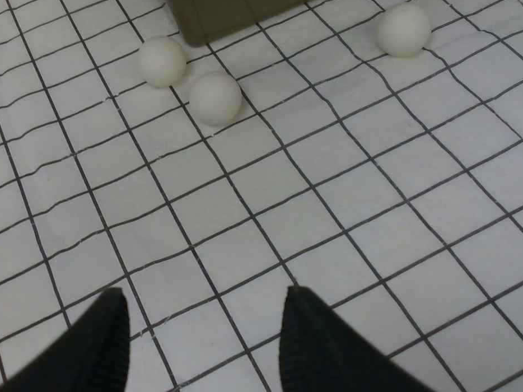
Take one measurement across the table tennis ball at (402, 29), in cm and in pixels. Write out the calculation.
True size ≈ 4.1 cm
Endpoints: (377, 24), (430, 35)
Size in the image = √((430 − 377)² + (35 − 24)²) = 54 px
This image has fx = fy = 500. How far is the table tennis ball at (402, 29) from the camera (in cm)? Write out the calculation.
Depth = focal length × true size / size in the image = 500 × 4.1 / 54 = 38.0 cm
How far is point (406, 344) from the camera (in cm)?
30.3
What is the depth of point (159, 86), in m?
0.42
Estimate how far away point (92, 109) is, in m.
0.42
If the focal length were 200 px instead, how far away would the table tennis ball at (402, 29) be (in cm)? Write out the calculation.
Depth = focal length × true size / size in the image = 200 × 4.1 / 54 = 15.2 cm
